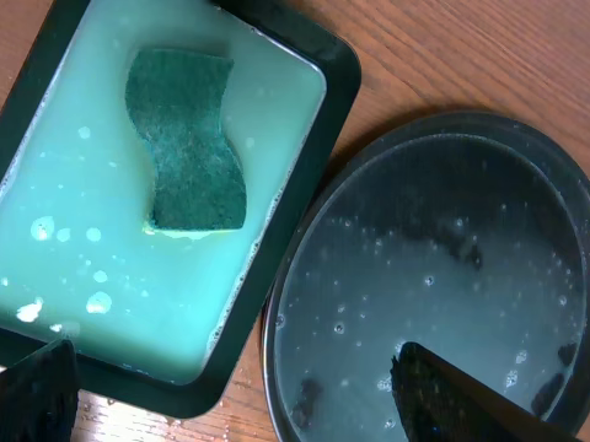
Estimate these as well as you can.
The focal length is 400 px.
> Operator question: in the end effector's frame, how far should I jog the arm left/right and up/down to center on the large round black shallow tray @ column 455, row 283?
Right: 193mm, down: 131mm.
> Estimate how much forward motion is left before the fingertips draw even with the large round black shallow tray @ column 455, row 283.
About 221mm.
